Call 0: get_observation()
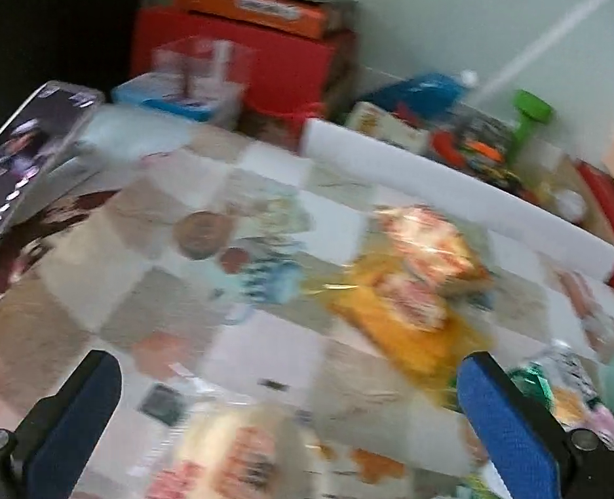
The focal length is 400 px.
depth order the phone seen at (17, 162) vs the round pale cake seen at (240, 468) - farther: The phone.
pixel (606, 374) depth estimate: 274 mm.
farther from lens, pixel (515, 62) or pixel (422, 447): Pixel (515, 62).
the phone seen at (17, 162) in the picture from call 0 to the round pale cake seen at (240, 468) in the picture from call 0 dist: 267 mm.
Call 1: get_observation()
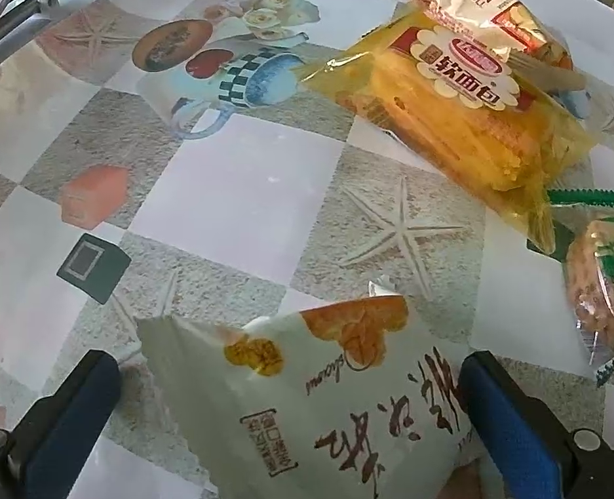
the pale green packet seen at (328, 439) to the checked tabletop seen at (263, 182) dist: 100 mm.
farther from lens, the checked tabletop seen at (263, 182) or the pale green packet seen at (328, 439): The checked tabletop.
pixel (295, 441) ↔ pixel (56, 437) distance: 53 mm.
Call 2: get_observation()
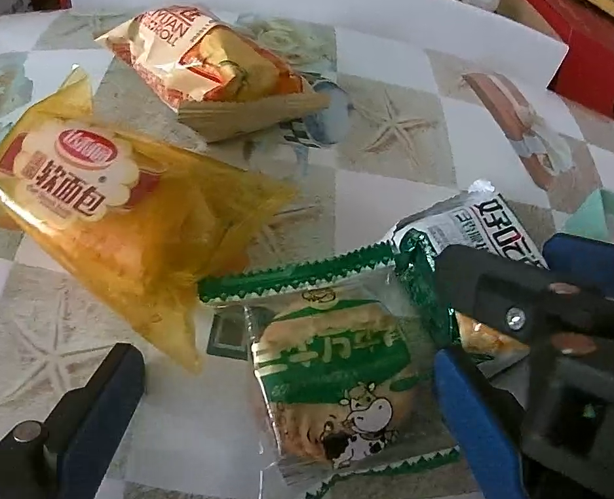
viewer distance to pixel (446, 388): 99 mm.
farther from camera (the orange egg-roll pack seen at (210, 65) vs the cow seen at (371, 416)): The orange egg-roll pack.
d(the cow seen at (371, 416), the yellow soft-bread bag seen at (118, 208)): 89 mm.
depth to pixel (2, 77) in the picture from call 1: 140 mm.
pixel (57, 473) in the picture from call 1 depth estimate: 66 mm.
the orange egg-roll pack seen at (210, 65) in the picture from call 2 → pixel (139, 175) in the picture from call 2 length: 62 mm.
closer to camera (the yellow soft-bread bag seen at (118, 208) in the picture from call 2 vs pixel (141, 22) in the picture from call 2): The yellow soft-bread bag seen at (118, 208) in the picture from call 2.
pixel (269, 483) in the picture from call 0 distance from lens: 136 mm.
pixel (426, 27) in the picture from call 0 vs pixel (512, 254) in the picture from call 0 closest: Pixel (512, 254) in the picture from call 0.
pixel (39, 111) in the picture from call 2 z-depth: 103 mm.
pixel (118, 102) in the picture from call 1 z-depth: 167 mm.
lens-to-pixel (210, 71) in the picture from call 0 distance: 509 mm.
